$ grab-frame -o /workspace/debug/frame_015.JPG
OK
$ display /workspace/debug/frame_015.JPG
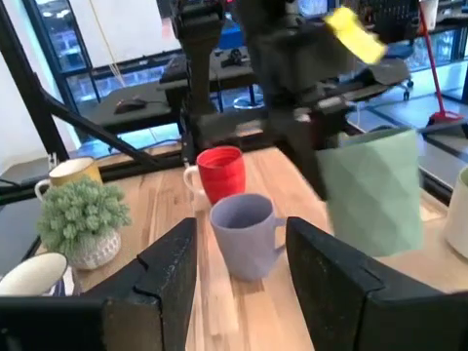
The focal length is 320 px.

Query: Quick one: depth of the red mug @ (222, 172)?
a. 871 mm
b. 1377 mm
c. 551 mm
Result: c.
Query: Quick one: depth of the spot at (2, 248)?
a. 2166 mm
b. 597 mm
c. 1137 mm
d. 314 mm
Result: a.
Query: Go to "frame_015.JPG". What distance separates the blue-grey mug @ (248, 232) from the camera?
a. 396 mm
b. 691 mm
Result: a.
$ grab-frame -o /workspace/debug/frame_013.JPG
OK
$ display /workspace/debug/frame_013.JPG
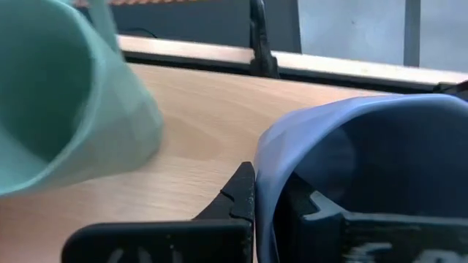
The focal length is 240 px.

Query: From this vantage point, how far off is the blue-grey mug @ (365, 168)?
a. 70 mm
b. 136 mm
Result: b.
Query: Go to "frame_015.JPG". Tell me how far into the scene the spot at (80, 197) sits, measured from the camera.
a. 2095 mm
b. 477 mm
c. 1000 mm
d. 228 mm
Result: b.
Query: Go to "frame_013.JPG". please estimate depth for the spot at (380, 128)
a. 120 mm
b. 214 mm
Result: a.
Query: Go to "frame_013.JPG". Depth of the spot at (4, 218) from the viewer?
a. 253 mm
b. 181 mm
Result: b.
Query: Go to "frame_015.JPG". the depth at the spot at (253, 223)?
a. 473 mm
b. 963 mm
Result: a.
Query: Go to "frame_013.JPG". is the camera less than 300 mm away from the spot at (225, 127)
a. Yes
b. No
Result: a.
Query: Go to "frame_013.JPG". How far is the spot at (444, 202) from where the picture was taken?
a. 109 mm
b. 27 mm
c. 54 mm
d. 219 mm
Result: a.
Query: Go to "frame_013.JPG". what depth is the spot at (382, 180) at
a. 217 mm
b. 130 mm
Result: b.
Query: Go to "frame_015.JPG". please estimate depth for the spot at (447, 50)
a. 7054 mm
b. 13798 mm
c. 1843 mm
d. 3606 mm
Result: d.
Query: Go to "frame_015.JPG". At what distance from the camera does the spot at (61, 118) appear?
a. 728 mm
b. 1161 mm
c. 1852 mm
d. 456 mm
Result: a.
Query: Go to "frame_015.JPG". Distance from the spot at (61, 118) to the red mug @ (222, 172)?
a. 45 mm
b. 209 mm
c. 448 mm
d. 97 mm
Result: c.
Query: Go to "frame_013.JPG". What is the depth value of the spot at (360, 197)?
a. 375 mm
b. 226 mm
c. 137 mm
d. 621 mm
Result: c.
